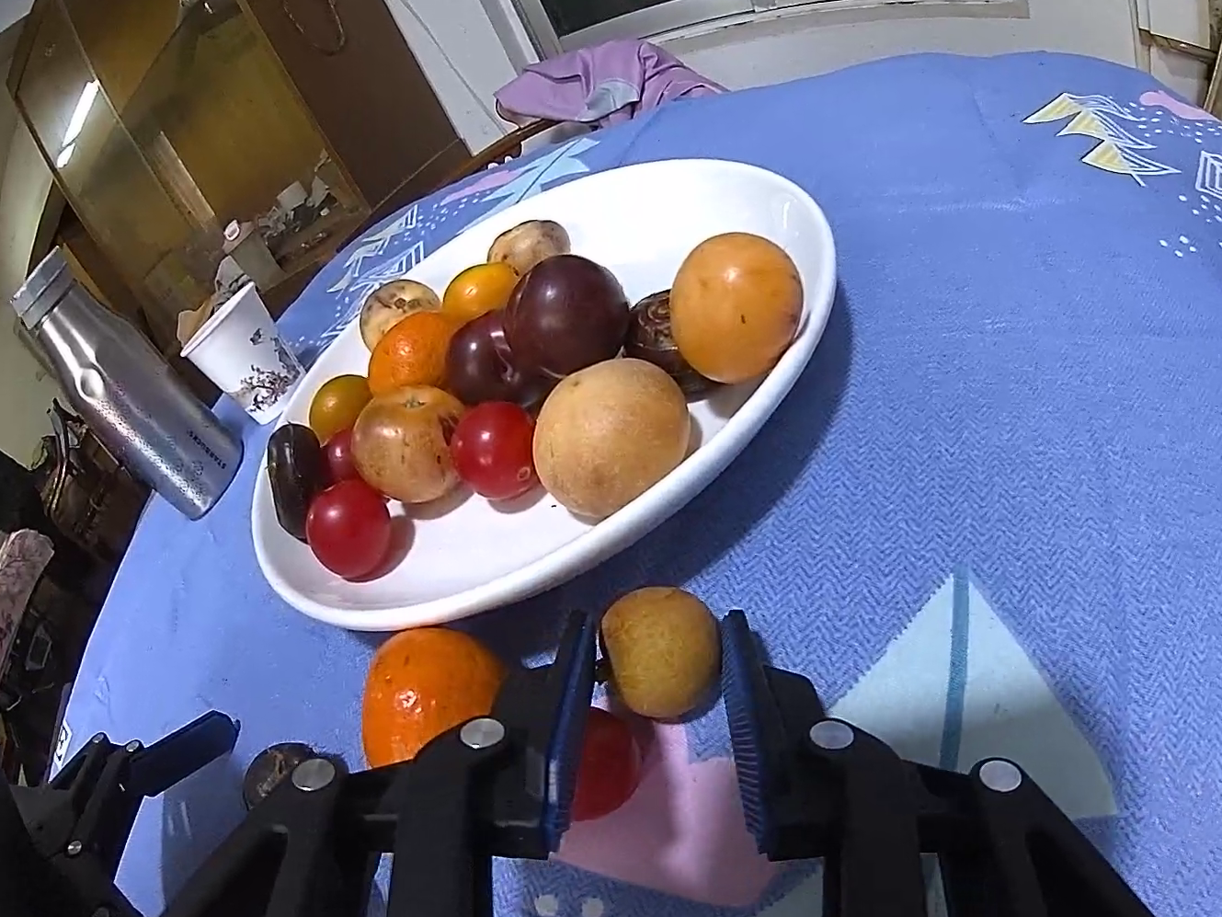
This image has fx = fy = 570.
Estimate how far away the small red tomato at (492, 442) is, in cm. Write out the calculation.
Physical size: about 2.9 cm
Opposite edges: (490, 401), (495, 499)
Apparent size = sqrt((495 - 490)^2 + (499 - 401)^2) = 98 px
Distance from the camera = focal length * physical size / apparent size = 570 * 2.9 / 98 = 16.9 cm
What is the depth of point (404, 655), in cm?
11.4
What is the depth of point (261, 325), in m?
0.299
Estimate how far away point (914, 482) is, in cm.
14.3
